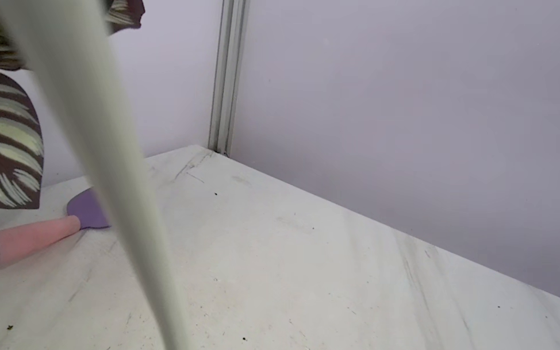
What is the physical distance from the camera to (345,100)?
0.613 m

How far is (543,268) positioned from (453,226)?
0.107 meters

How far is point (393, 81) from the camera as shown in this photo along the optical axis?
1.883ft

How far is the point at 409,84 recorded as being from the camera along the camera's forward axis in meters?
0.564

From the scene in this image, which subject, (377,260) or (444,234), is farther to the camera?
(444,234)

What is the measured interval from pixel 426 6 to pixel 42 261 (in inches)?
20.33

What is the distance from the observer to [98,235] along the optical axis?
37.4 cm

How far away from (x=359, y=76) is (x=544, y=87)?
210 mm

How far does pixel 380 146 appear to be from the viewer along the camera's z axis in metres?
0.598

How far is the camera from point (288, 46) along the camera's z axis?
0.644m

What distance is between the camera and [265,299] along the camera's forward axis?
13.61 inches

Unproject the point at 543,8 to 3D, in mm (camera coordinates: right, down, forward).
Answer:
(270, -157, 484)

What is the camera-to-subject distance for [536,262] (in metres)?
0.523

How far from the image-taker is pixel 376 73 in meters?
0.583

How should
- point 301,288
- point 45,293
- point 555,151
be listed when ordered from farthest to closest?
point 555,151 > point 301,288 > point 45,293

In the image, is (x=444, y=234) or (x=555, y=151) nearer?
(x=555, y=151)

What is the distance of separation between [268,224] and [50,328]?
0.895 ft

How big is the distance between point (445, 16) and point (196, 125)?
0.384 m

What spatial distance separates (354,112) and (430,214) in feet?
0.569

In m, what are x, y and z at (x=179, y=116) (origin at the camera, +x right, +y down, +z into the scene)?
(-0.168, -0.087, 0.634)

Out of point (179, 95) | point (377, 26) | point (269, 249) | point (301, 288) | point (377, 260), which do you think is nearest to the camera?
point (301, 288)

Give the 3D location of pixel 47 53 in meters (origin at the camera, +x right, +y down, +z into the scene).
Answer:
(-0.039, -0.019, 0.063)

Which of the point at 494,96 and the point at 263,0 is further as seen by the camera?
the point at 263,0
